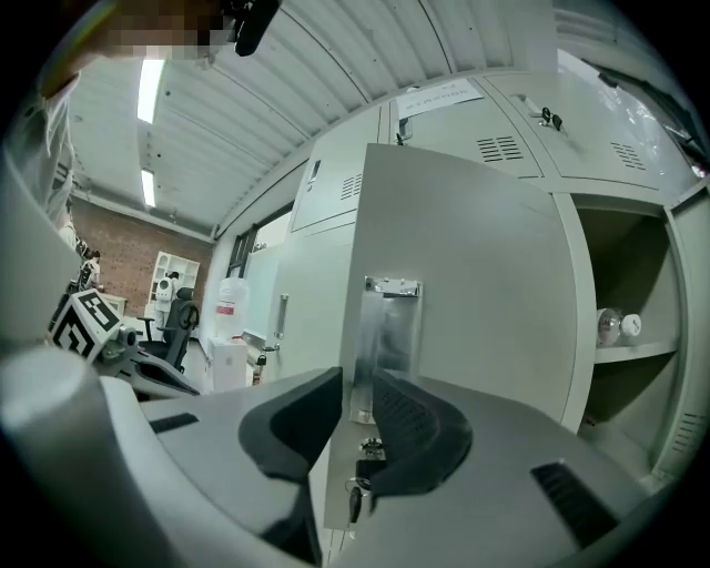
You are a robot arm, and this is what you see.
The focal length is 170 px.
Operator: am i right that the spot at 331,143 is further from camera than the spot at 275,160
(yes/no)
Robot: No
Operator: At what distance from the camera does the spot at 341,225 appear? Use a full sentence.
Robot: The spot at 341,225 lies at roughly 33.6 cm from the camera.
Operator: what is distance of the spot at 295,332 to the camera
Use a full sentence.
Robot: From the viewpoint of this photo, the spot at 295,332 is 34.4 cm away.
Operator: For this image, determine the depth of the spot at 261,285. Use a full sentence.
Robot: The spot at 261,285 appears at a camera distance of 216.7 cm.
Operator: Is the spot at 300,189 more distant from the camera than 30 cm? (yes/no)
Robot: Yes
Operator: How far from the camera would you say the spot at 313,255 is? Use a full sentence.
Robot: In this image, the depth of the spot at 313,255 is roughly 36.5 cm.
